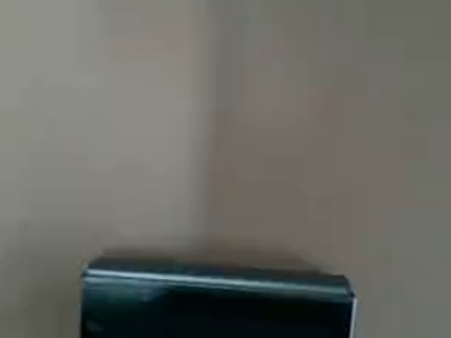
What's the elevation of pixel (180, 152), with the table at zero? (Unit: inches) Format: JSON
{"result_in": 0.0}
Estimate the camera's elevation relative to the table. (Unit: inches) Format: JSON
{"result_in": 6.2}
